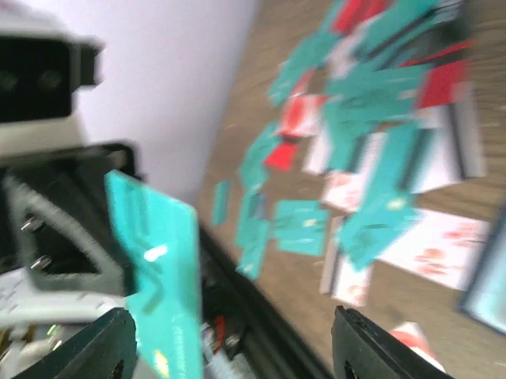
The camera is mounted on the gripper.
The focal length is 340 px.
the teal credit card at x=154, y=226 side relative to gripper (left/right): left
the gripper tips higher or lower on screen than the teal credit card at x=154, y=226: lower
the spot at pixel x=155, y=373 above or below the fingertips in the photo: below
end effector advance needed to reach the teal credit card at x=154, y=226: 26 millimeters
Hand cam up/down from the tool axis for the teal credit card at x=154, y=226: up
